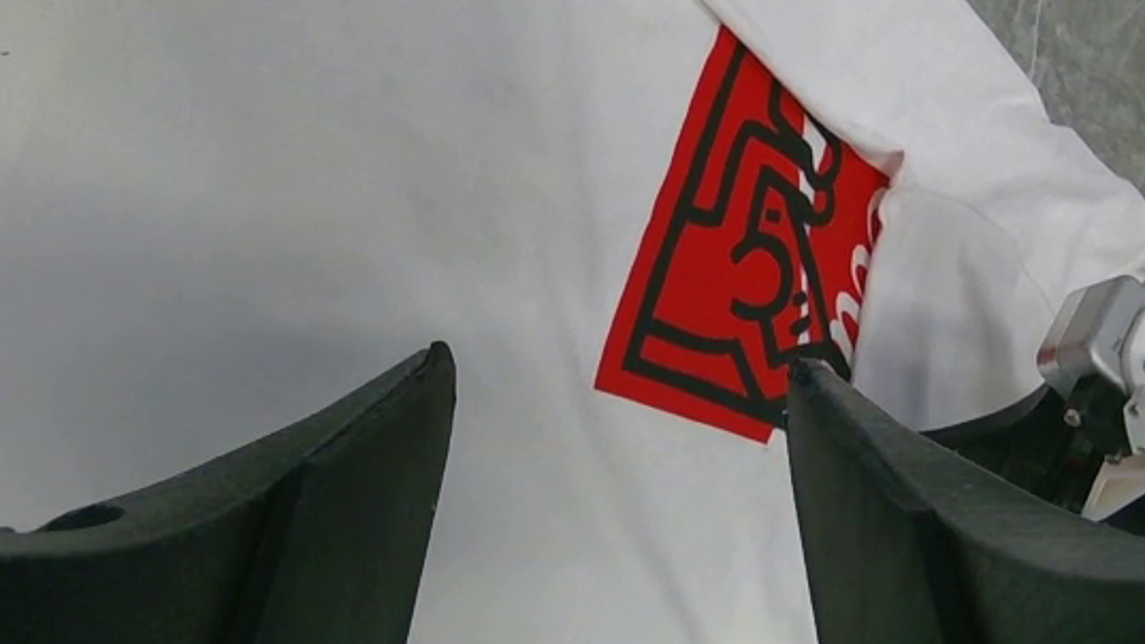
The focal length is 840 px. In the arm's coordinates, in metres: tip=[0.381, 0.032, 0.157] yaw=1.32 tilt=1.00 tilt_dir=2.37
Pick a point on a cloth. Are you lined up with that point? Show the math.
Cloth: at (557, 67)
Going straight down, the gripper lands at: (359, 303)
Offset right in the picture ≈ 0.069 m
Offset up in the picture ≈ 0.081 m
Picture right, in the arm's axes = (cos(yaw), sin(yaw)) = (cos(1.32), sin(1.32)) = (0.248, 0.969)
Picture up, in the arm's axes = (-sin(yaw), cos(yaw)) = (-0.969, 0.248)
Move = offset right · picture right + offset up · picture up = 0.069 · (0.248, 0.969) + 0.081 · (-0.969, 0.248) = (-0.061, 0.087) m
Goal = tip + move = (0.381, 0.032) + (-0.061, 0.087) = (0.320, 0.119) m
Distance to move = √((-0.061)² + 0.087²) = 0.106 m
Lined up (within 0.02 m)? 0.106 ≥ 0.02, so no
